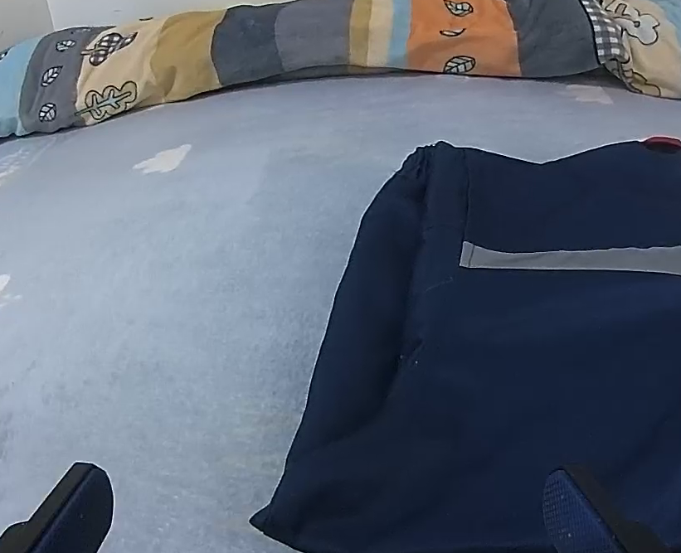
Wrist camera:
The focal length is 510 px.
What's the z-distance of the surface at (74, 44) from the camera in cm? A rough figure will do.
82 cm.
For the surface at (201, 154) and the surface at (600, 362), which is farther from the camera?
The surface at (201, 154).
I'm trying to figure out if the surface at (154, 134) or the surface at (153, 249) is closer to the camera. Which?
The surface at (153, 249).
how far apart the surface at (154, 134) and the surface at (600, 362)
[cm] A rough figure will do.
68 cm.
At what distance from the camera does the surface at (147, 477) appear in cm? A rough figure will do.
25 cm.
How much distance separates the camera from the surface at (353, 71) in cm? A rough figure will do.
79 cm.
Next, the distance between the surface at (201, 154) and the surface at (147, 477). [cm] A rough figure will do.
45 cm.
